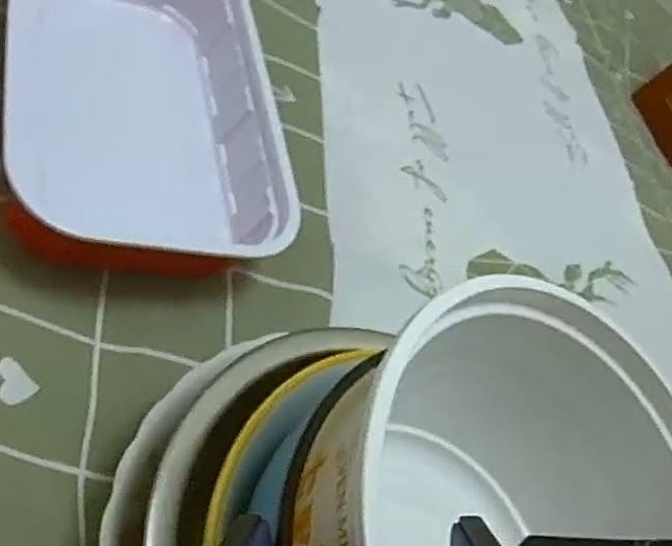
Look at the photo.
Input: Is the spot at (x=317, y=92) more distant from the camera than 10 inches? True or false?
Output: true
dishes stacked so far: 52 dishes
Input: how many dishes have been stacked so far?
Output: 52 dishes
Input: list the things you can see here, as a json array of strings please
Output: ["white rectangular tray", "white round tub", "stacked bowls or cups", "green patterned cloth", "gripper tips"]
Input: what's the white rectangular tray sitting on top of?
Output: it's on top of something red or orange that peeks out along its lower edge.
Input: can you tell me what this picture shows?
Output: a robot gripper's view of a white tray and a stack of bowls or cups lying on a green cloth with white lines, hearts and a printed pale band.
